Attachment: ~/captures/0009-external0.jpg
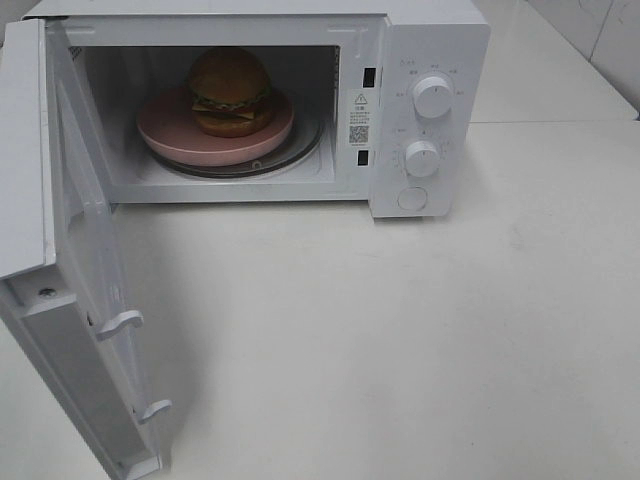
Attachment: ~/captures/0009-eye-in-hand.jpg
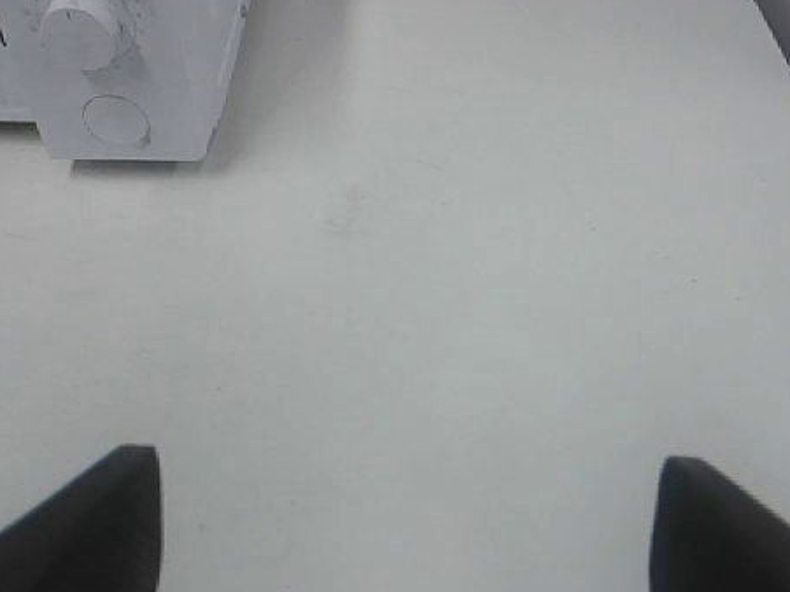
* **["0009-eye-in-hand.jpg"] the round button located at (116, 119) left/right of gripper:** Left
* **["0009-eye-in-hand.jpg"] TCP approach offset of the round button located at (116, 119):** 15.8 inches
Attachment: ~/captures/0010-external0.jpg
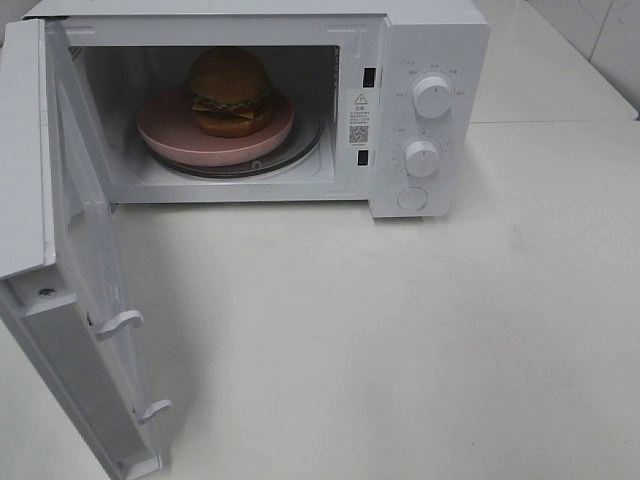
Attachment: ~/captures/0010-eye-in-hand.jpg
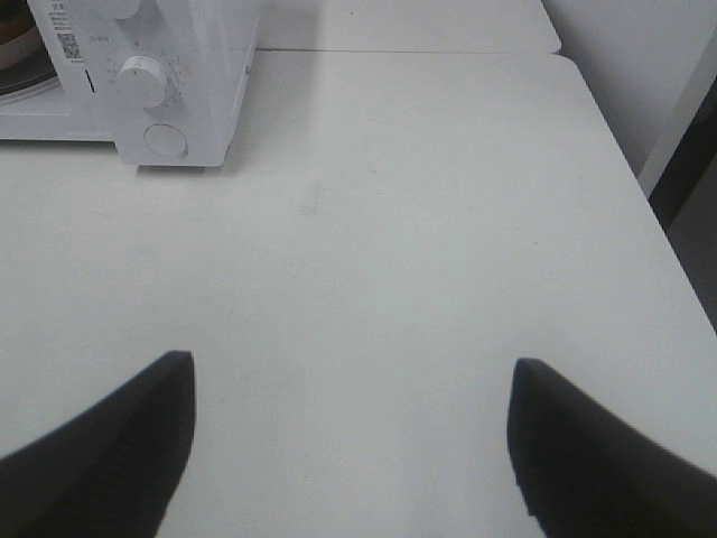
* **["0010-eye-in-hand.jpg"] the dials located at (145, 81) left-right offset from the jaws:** Left 6.2 inches
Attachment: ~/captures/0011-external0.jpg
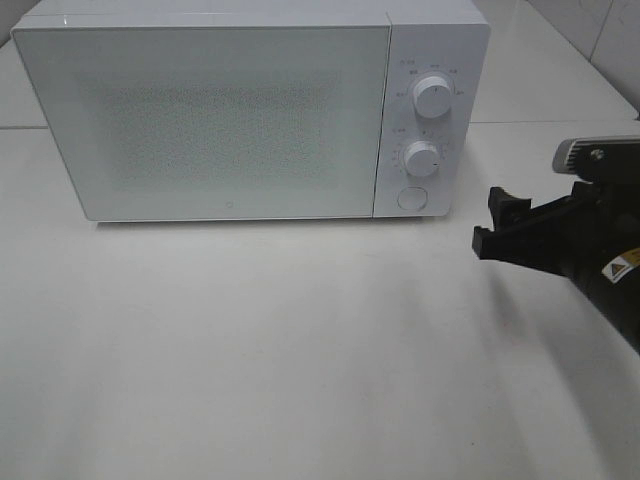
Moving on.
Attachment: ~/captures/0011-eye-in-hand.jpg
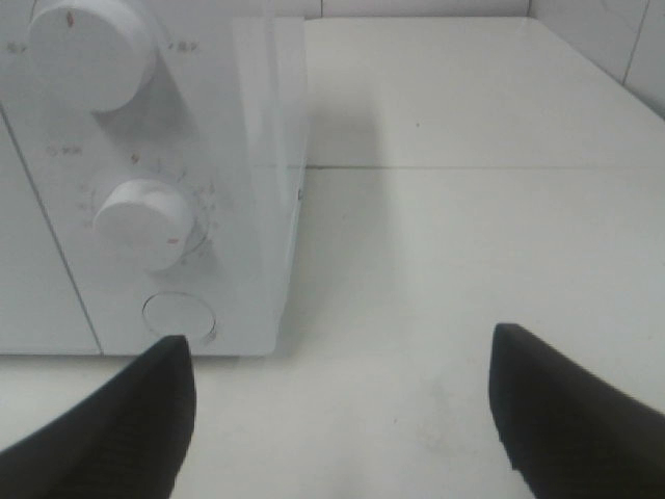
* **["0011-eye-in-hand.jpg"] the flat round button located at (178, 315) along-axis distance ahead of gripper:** 5.0 inches
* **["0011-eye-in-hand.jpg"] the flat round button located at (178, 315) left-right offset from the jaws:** Left 2.9 inches
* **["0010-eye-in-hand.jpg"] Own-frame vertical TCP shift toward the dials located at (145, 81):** Up
